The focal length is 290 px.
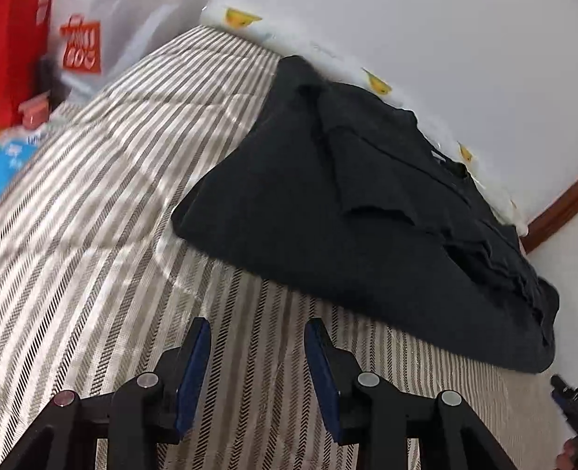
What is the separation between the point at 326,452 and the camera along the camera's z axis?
0.102 m

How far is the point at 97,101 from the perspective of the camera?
15.5 cm

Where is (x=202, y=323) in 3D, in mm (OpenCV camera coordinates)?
(-32, 33, 101)

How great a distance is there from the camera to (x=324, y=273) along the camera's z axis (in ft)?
0.450

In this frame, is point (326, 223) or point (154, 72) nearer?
point (326, 223)

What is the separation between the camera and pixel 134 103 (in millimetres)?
170

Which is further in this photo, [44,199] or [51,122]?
[51,122]

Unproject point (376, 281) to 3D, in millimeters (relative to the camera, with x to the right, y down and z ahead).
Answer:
(46, 24, 143)

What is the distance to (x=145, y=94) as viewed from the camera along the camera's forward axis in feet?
0.596

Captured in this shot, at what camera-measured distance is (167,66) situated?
21.8cm

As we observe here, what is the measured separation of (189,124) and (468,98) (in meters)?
0.525

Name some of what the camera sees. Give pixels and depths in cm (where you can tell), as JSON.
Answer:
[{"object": "white plastic bag", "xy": [112, 7]}, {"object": "black sweatshirt", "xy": [355, 217], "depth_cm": 15.7}, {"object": "striped bed", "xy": [75, 255], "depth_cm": 9.9}]

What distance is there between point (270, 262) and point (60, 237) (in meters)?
0.099

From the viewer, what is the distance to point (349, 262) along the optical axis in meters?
0.143

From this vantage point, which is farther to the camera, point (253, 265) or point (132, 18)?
point (132, 18)

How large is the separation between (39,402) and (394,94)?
0.534 m

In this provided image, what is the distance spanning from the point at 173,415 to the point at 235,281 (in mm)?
78

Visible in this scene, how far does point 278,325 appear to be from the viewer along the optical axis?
0.424 ft
